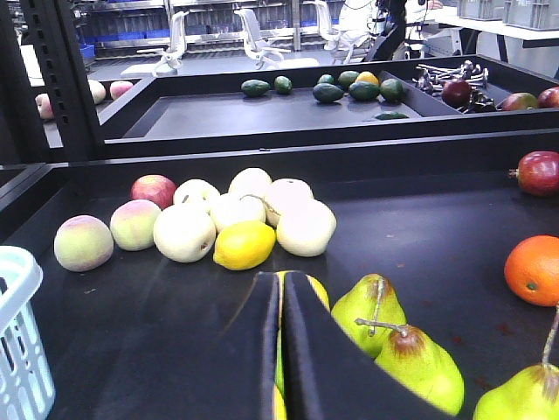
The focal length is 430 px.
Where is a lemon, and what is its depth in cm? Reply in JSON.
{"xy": [244, 245], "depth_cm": 57.7}
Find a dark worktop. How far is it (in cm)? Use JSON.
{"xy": [419, 236], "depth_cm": 65.2}
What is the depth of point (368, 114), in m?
1.244
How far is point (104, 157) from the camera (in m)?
0.913
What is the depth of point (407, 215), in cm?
71.2
